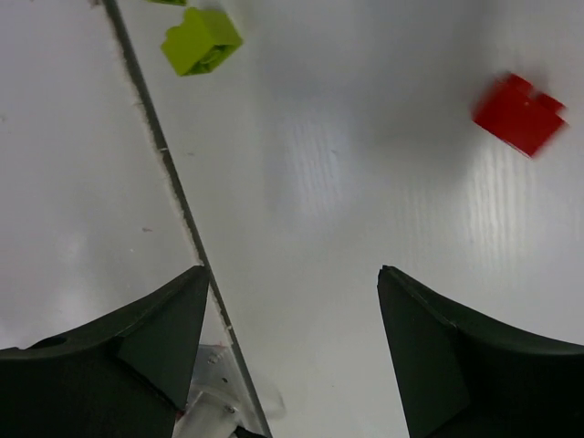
Is the distance from the camera to the spot at pixel <370, 246> greater than the distance to the spot at pixel <502, 333>? Yes or no?
Yes.

For this image, determine the depth of the spot at pixel <426, 317>. Use centimetres. A rough figure will do.
10 cm.

What's the distance from my viewpoint to the spot at pixel <474, 186>? Use centimetres. A rough figure will do.
20 cm.

What distance separates the spot at pixel <318, 74> from the camera? Use centimetres. A rough figure will do.
20 cm.

Tell me the distance from the viewpoint to the spot at pixel <49, 122>. Use centimetres. A rough figure will do.
29 cm.

Please report the distance between the lens and the spot at pixel <130, 246>. Use centimetres. A rough figure will do.
32 cm.

